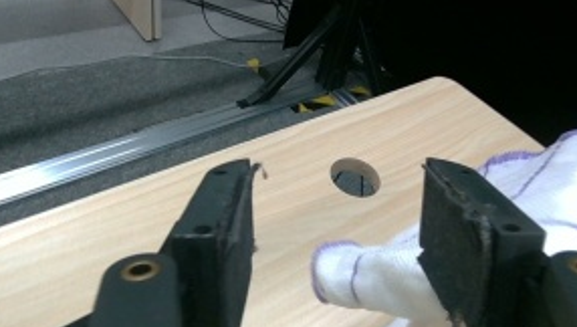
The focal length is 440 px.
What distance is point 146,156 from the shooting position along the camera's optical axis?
118.5cm

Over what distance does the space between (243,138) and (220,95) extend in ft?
0.680

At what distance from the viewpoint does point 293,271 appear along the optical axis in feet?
1.087

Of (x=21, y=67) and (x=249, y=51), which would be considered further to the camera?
(x=249, y=51)

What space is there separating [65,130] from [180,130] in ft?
0.988

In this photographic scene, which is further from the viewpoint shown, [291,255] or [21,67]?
[21,67]

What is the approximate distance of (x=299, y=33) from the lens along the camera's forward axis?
1437mm

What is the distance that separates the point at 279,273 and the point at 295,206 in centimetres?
6.6

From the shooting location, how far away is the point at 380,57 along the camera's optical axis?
4.672 ft

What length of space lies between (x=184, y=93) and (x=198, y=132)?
0.193 m

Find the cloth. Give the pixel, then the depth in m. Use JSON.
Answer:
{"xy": [573, 184], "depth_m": 0.150}

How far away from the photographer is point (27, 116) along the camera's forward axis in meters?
1.206

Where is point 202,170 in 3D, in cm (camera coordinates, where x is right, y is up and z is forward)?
(-7.4, -0.6, 38.3)

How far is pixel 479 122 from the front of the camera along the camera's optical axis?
52.2cm

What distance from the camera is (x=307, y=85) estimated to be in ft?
5.010

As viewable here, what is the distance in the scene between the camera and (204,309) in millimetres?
75

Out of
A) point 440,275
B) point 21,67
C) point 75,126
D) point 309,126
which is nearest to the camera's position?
point 440,275

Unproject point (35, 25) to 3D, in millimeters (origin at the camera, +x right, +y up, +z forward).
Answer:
(-856, 469, 1494)
